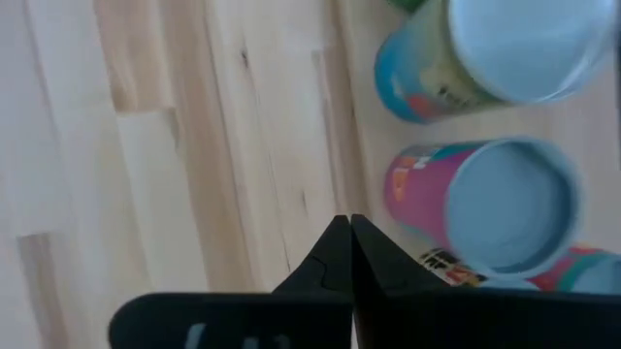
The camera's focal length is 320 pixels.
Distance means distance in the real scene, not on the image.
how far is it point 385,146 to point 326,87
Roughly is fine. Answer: 3 in.
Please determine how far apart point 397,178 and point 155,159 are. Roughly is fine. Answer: 7 in.
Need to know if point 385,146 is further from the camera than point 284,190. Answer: Nope.
